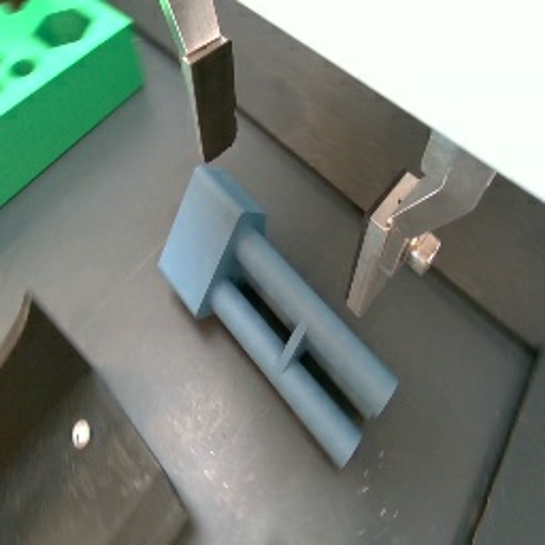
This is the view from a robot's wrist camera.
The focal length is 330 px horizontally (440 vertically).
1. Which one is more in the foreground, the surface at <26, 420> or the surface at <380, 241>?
The surface at <380, 241>, by the look of it.
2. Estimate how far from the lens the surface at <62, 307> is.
It's 24.2 centimetres away.
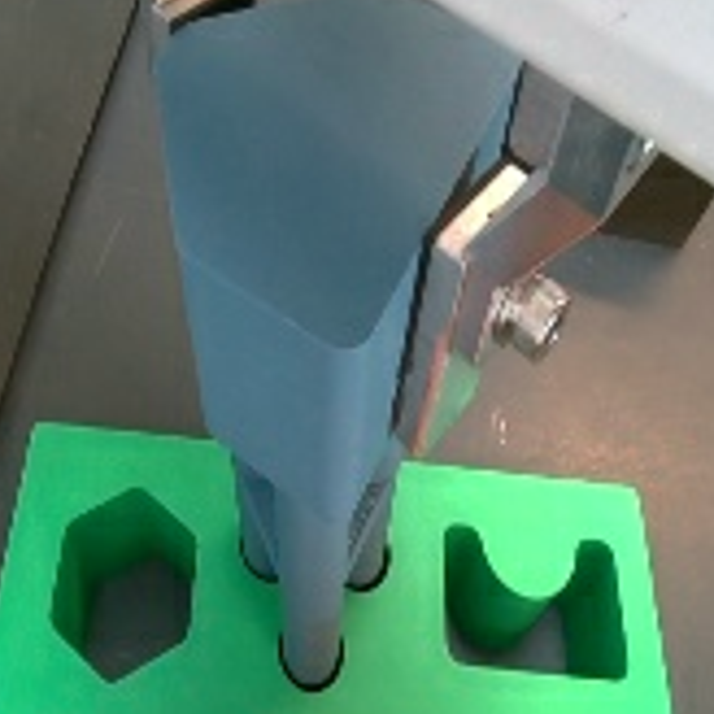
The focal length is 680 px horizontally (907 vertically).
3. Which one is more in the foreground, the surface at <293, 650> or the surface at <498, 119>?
The surface at <498, 119>, by the look of it.
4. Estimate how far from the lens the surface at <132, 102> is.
It's 39.3 centimetres away.
